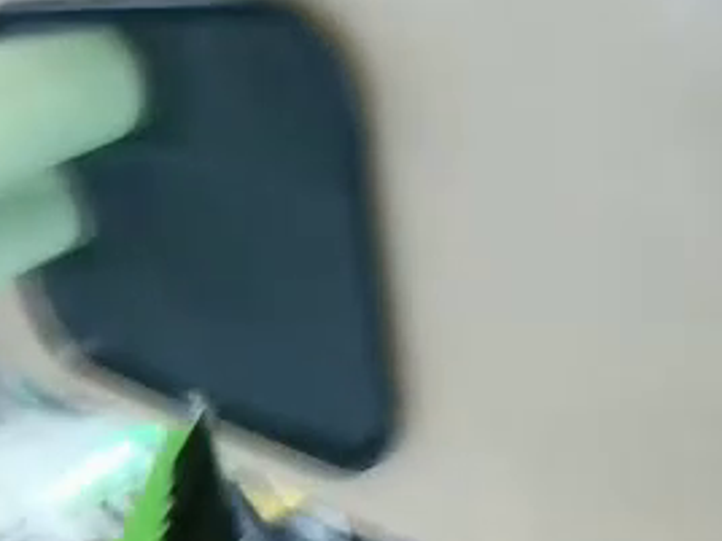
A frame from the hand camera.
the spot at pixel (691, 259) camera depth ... 0.37 m
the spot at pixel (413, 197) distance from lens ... 0.45 m
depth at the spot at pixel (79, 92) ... 0.51 m
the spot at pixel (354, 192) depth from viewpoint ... 0.46 m
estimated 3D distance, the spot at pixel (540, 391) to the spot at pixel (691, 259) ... 0.11 m
